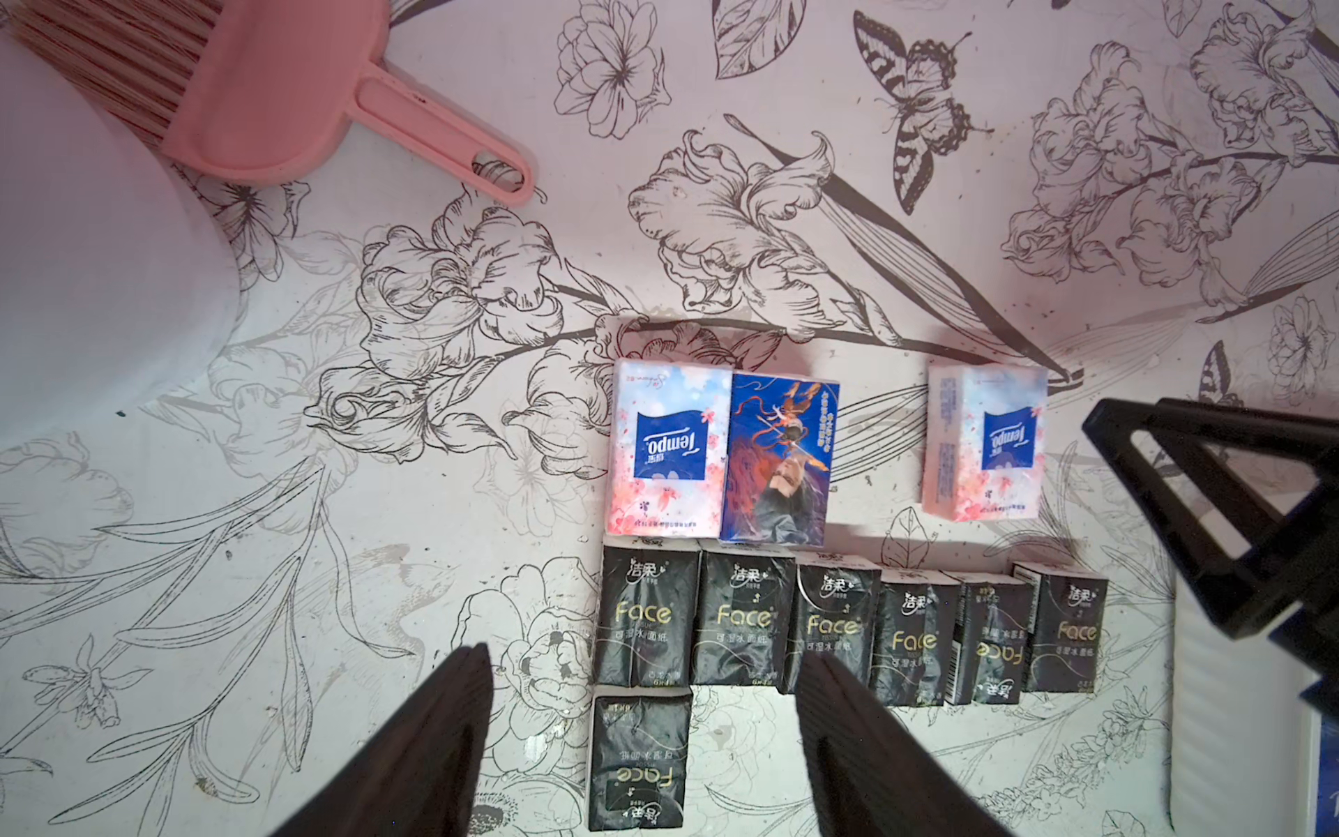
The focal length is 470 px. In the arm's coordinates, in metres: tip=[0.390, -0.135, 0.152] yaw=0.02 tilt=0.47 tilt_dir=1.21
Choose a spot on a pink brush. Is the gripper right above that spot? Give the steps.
Pink brush: at (239, 85)
Going straight down, the gripper lands at: (601, 517)
Offset right in the image ≈ -0.145 m
Offset up in the image ≈ 0.173 m
Image right, in the arm's axes = (cos(yaw), sin(yaw)) = (cos(0.02), sin(0.02)) = (1.000, 0.020)
Image up, in the arm's axes = (-sin(yaw), cos(yaw)) = (-0.020, 1.000)
Move = offset right × image right + offset up × image up = -0.145 × (1.000, 0.020) + 0.173 × (-0.020, 1.000) = (-0.148, 0.170) m
New position = tip + move = (0.390, -0.135) + (-0.148, 0.170) = (0.242, 0.035) m
Length of the move = √((-0.148)² + 0.170²) = 0.225 m
Lined up (within 0.02 m)? 0.225 ≥ 0.02, so no
